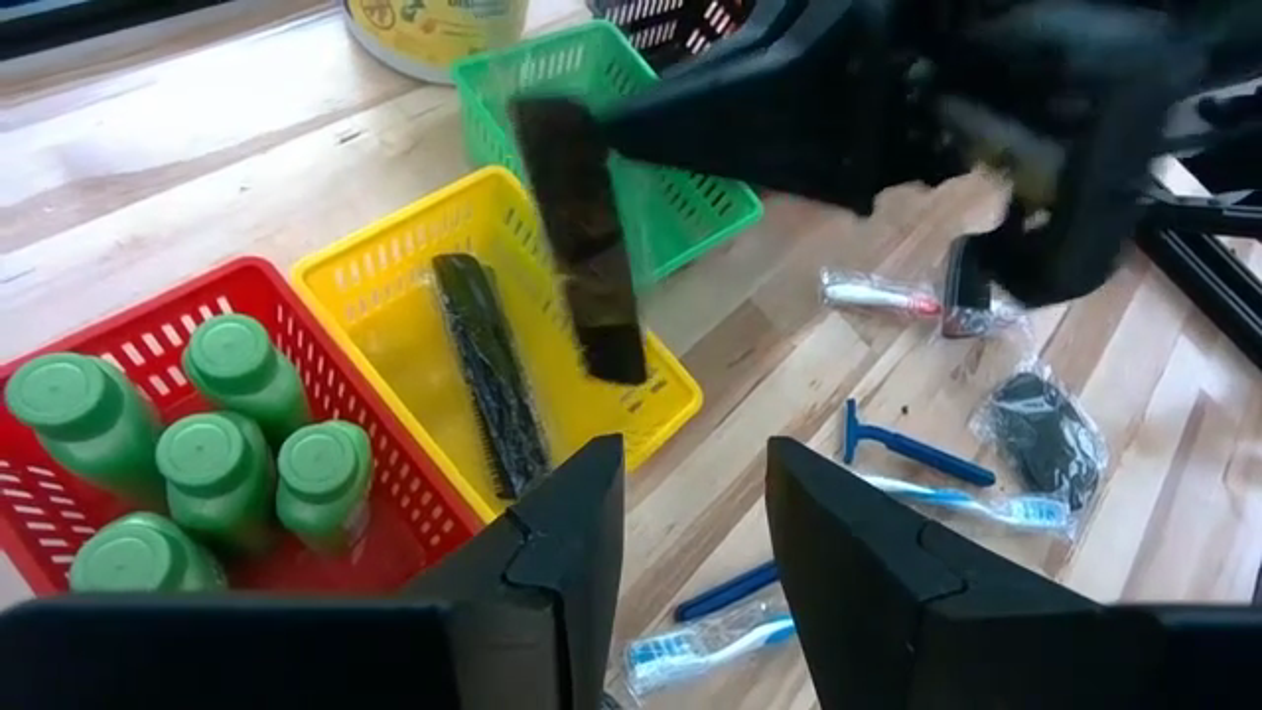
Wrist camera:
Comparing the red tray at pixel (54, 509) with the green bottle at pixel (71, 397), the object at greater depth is the red tray.
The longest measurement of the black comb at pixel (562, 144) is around 9.1 cm.
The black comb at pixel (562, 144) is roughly 2.1 cm across.
